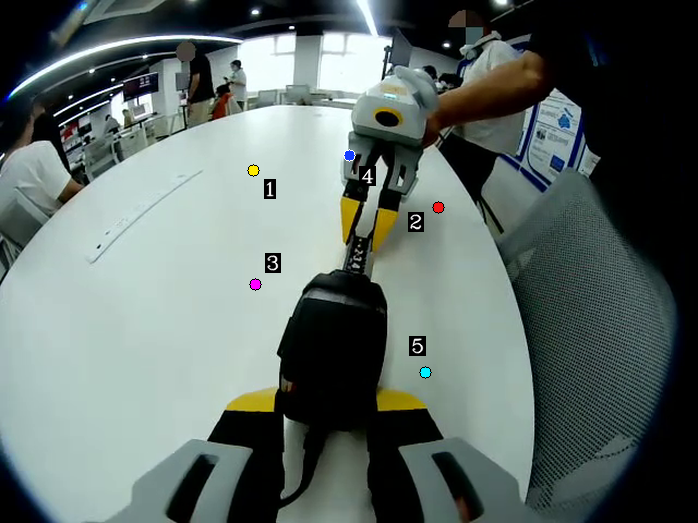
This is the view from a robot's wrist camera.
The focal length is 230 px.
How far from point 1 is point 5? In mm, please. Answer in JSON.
{"value_mm": 440}

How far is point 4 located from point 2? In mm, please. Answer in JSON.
{"value_mm": 207}

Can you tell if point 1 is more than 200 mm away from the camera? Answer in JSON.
{"value": true}

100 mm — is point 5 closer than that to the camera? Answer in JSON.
{"value": false}

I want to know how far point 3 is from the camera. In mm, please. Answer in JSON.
{"value_mm": 216}

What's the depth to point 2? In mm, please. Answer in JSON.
{"value_mm": 367}

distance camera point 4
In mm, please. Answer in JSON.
{"value_mm": 243}

